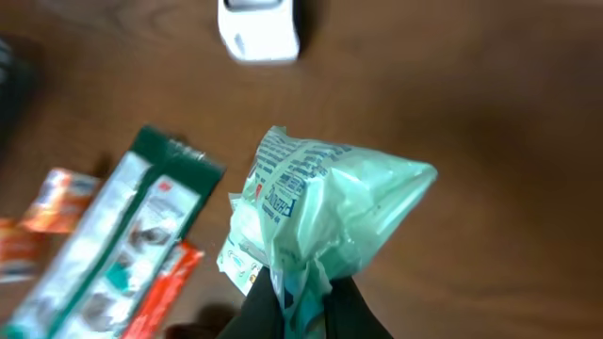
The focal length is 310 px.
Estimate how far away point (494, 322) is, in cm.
25.8
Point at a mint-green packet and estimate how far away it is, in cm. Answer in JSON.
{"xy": [332, 193], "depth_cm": 8.9}
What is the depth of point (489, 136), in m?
0.296
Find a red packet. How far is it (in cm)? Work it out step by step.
Pixel: (185, 255)
Edges: (150, 288), (172, 301)
Apparent span = sqrt((172 - 150)^2 + (301 - 288)^2) = 26 px
Real span ≈ 2.9 cm
Distance = focal length * real span / apparent span = 310 * 2.9 / 26 = 34.6 cm
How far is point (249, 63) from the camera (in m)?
0.388
